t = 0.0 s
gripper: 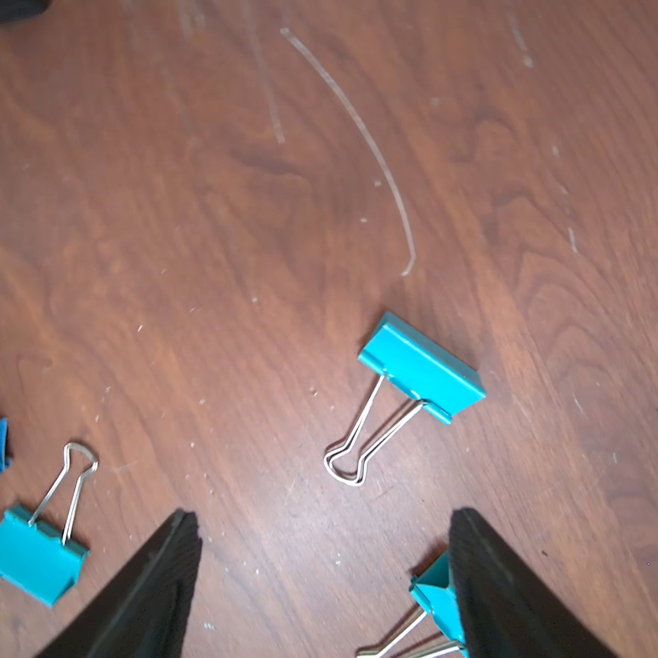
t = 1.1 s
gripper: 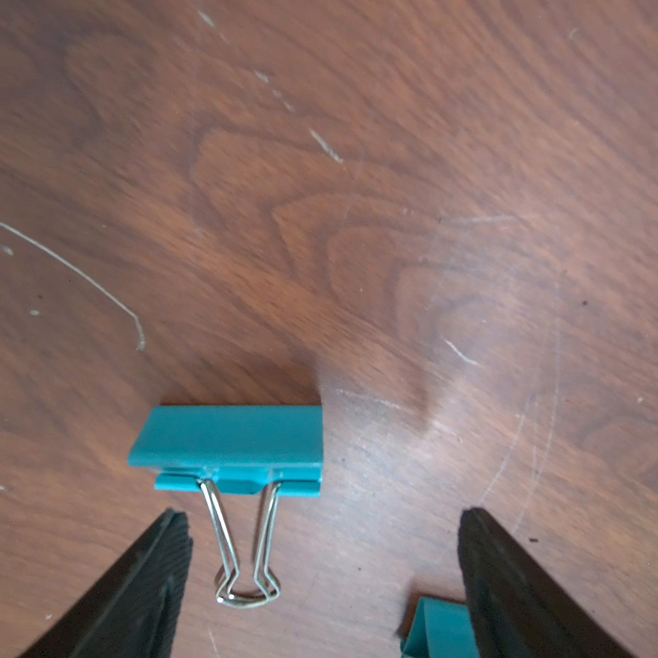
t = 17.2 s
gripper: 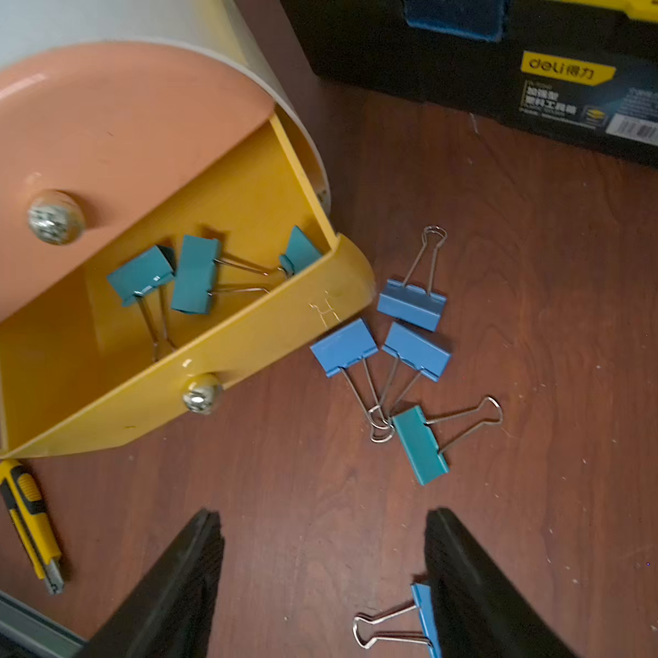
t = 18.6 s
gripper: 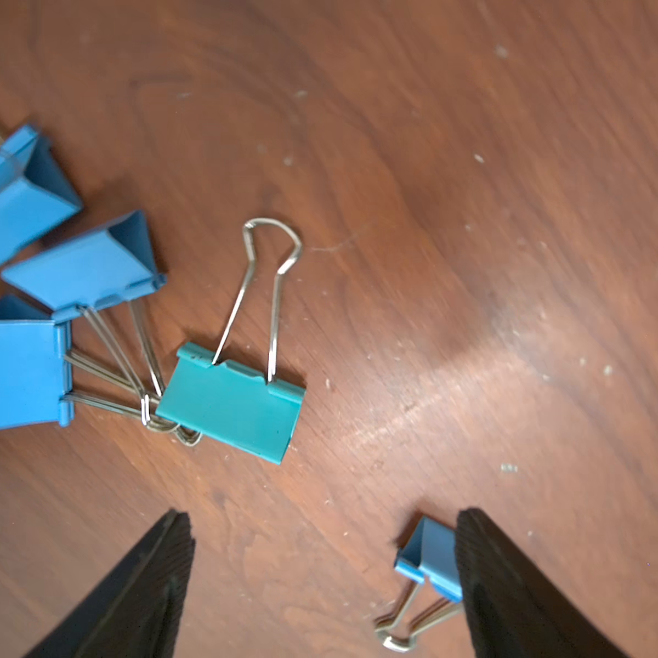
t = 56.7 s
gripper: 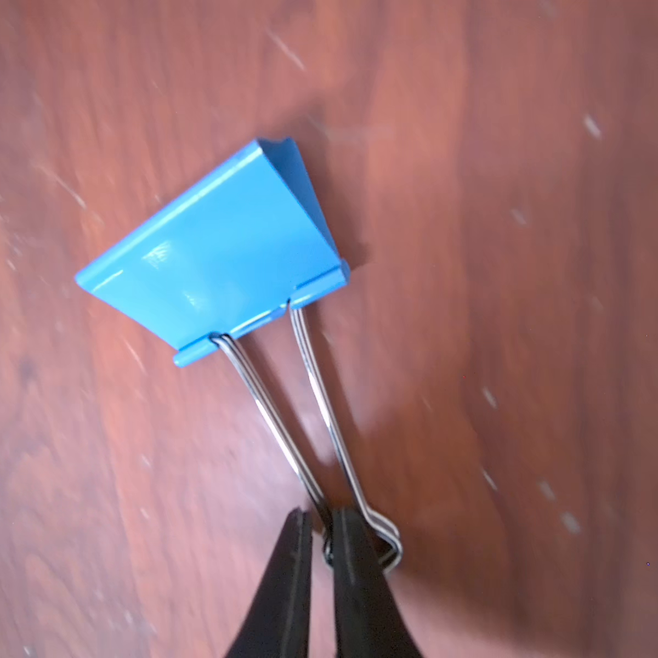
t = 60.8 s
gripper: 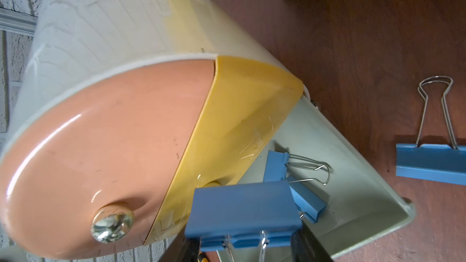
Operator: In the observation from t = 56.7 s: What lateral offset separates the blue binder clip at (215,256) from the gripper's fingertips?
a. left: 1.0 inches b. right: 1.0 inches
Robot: a
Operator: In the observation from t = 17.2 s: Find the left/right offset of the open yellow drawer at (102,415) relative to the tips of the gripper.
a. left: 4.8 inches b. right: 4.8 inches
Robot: a
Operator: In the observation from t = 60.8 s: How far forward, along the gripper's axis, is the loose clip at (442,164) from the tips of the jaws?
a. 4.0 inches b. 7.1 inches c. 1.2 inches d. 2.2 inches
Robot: d
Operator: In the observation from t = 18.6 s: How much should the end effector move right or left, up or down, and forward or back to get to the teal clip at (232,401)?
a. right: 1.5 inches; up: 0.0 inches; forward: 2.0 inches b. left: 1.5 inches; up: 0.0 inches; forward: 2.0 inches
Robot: b
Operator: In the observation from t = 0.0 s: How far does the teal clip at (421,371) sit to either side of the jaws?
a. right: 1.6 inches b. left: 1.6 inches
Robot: a
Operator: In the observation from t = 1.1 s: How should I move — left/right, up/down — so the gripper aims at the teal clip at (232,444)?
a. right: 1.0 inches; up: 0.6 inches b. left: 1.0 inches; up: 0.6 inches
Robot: b
